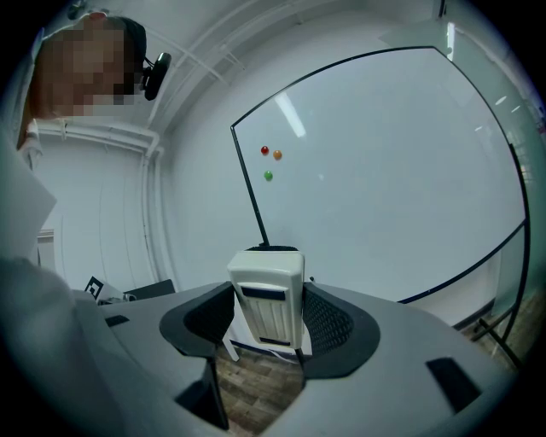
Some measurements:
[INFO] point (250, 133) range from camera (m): 0.5
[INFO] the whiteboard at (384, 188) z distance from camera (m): 0.3
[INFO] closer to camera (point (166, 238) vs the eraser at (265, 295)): eraser at (265, 295)
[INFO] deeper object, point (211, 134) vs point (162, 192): point (162, 192)
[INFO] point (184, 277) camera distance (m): 1.4
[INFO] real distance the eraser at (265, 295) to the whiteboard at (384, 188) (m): 0.4
